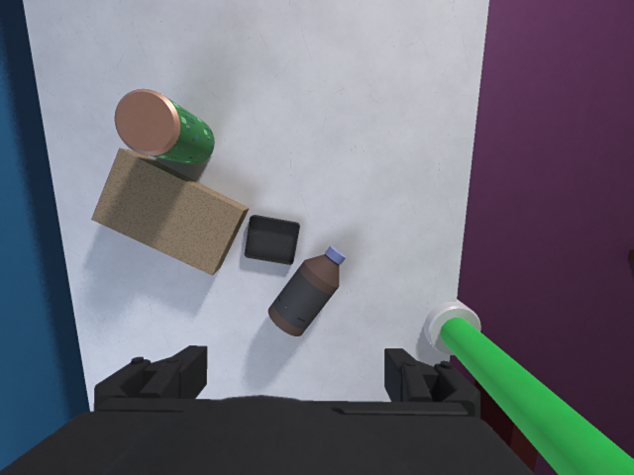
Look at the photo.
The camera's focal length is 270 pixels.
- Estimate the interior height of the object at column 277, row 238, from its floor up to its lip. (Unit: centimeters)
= 1.0
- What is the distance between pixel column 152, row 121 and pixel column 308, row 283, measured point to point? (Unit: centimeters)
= 26.3
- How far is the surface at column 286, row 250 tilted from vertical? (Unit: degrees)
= 90
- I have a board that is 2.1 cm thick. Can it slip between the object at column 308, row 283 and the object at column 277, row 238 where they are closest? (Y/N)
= N
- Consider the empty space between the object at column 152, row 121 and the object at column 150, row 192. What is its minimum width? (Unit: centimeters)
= 1.7
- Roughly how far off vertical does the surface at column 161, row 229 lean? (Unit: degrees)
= 90
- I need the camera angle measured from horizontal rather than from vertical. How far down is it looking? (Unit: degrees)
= 79
